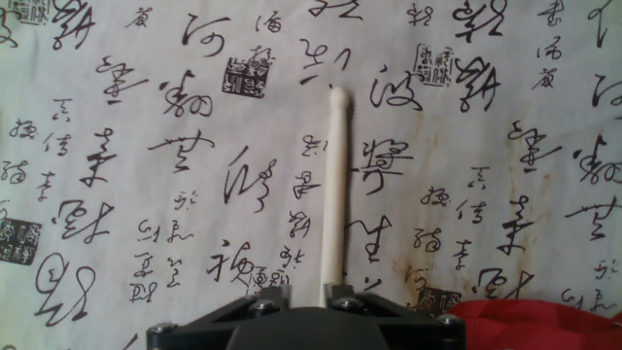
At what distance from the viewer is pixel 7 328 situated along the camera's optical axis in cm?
30.3

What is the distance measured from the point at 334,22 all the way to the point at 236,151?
11.7cm

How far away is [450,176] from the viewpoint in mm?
310

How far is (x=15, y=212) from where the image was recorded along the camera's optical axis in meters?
0.310

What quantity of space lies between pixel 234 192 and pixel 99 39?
0.485 ft

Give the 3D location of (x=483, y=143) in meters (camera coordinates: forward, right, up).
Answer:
(0.312, 0.120, 0.019)

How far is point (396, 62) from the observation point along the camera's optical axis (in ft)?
1.039

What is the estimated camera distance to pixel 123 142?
0.312m

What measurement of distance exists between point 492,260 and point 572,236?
0.059 m

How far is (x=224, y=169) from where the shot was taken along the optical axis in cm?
31.1

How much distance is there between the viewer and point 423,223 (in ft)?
1.008

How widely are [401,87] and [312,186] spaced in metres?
0.096

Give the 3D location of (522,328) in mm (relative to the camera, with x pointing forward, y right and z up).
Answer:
(286, 135, -102)

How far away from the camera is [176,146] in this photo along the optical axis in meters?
0.312

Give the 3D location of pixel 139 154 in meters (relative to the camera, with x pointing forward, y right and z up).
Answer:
(0.312, -0.124, 0.012)

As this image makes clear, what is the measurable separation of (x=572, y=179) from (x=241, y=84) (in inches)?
9.58

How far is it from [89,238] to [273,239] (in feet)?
0.422

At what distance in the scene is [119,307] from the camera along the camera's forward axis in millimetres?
303
